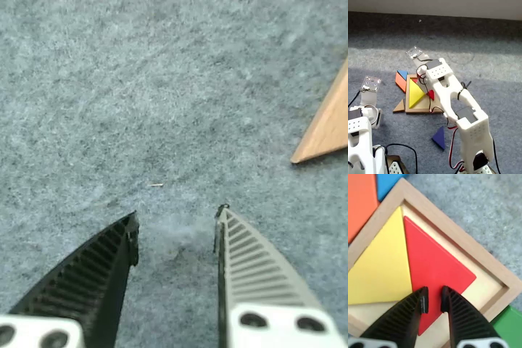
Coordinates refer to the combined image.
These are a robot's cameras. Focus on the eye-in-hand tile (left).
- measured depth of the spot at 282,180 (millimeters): 128
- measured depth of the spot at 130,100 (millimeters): 129
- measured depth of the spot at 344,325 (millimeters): 133
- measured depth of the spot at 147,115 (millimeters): 129
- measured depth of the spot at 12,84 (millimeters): 133
